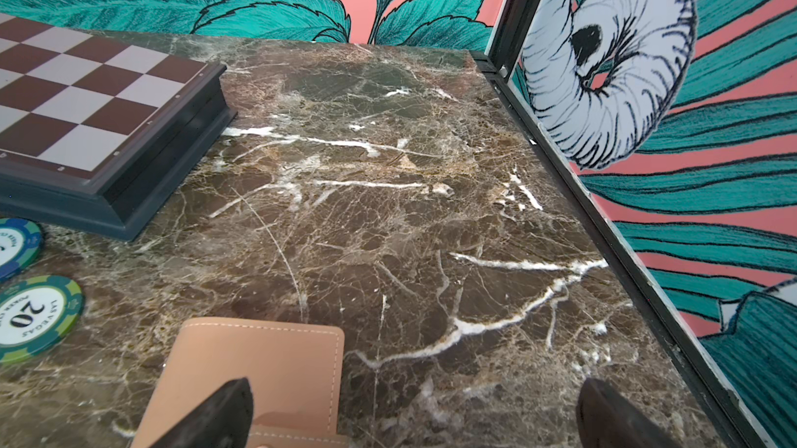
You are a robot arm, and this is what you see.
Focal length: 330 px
- the poker chip at column 25, row 319 left/right from fingers: 7.0 inches to the left
- the card holder at column 290, row 356 left/right from fingers: 2.1 inches to the left
